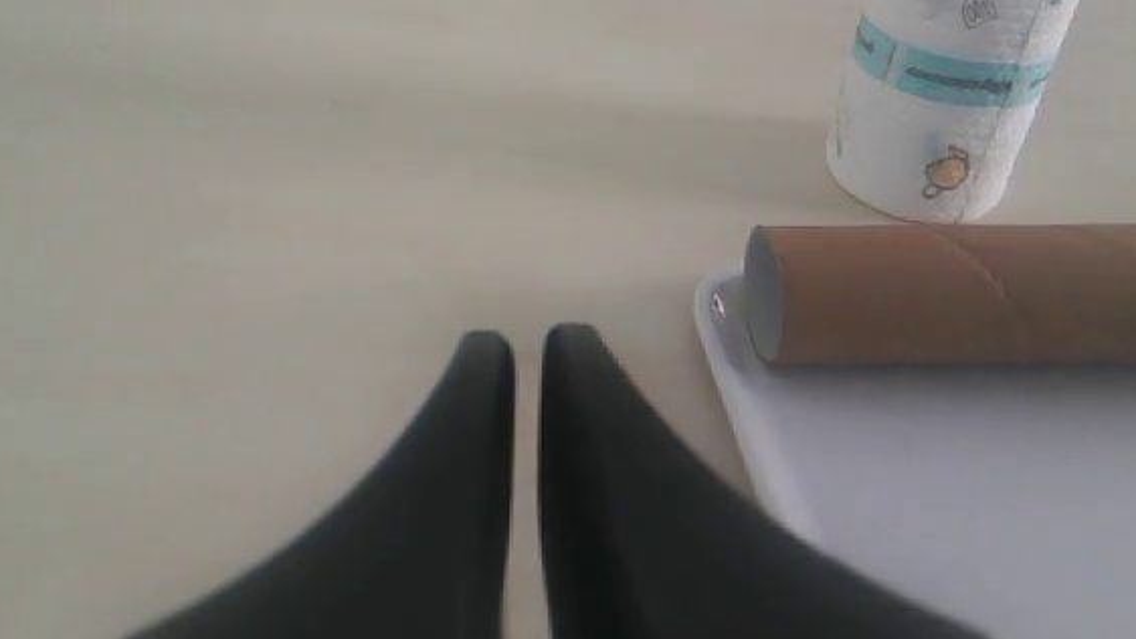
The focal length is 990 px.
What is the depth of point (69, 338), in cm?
34.8
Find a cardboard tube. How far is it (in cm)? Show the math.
Location: (876, 294)
Edges: (961, 227), (961, 362)
Size in pixels = 362 − 227 = 135 px
Actual size ≈ 4.4 cm
Distance = focal length × actual size ÷ size in pixels = 990 × 4.4 ÷ 135 = 32.3 cm
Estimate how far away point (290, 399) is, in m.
0.331
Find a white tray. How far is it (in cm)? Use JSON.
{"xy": [1005, 496], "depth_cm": 31.2}
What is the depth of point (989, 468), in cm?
32.1
